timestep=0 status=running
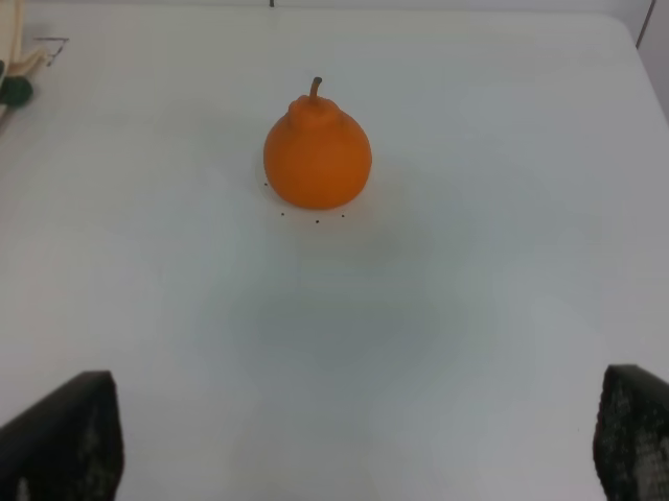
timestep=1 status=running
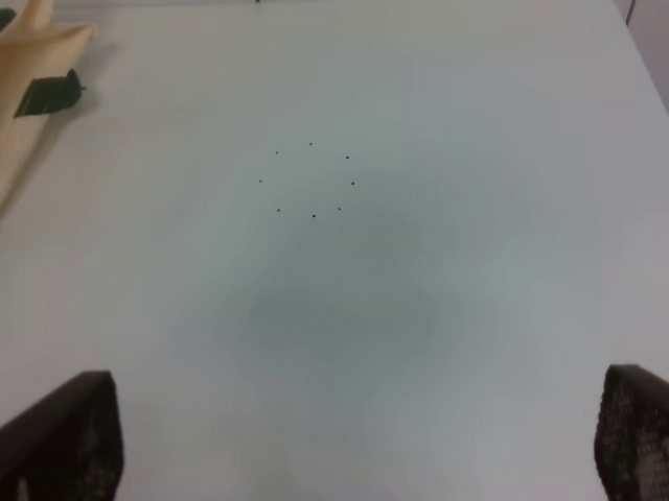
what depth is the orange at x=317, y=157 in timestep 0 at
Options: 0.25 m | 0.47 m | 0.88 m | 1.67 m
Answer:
0.47 m
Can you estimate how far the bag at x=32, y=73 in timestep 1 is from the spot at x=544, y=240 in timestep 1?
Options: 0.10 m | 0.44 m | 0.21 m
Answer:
0.44 m
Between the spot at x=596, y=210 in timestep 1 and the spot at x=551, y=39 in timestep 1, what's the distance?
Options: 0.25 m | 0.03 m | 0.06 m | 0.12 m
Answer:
0.25 m
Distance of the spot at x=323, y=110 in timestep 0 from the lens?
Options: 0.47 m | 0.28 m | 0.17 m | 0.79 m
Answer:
0.47 m
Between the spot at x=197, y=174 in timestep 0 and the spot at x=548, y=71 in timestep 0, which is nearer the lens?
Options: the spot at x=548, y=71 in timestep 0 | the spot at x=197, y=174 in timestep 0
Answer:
the spot at x=197, y=174 in timestep 0
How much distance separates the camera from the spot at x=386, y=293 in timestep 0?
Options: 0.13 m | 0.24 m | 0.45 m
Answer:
0.45 m
